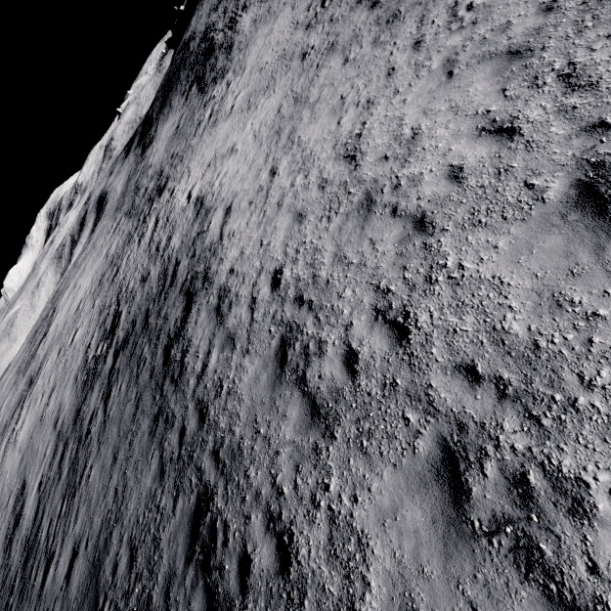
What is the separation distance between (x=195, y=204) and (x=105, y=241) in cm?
2694

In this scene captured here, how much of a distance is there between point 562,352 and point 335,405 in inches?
131

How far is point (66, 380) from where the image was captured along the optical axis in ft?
68.1

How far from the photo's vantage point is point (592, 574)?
2864 millimetres

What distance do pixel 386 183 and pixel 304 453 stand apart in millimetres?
6076

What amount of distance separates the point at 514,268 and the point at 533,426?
7.13 ft

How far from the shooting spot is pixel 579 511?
3083 millimetres

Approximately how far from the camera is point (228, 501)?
252 inches

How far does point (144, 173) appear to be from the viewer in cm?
4021

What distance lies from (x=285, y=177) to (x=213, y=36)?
42.3 meters

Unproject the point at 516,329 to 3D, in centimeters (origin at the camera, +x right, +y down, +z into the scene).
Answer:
(278, 32, 415)

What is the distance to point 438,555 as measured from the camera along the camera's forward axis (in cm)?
368

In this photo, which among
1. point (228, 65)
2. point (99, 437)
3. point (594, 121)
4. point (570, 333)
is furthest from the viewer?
point (228, 65)

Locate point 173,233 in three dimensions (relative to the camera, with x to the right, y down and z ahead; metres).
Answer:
(-7.69, -4.20, 18.16)

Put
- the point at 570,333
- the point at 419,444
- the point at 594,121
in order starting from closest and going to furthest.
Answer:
the point at 570,333 < the point at 419,444 < the point at 594,121

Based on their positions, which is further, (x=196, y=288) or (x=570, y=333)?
(x=196, y=288)

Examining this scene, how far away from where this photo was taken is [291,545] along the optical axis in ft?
16.4

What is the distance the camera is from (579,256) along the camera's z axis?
4.06m

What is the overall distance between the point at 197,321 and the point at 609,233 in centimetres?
1039

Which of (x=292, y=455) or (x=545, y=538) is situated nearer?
(x=545, y=538)

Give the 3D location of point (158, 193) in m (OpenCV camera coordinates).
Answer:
(-12.90, -9.85, 27.42)

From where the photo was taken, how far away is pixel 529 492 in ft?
11.1

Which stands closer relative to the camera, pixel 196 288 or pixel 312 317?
pixel 312 317
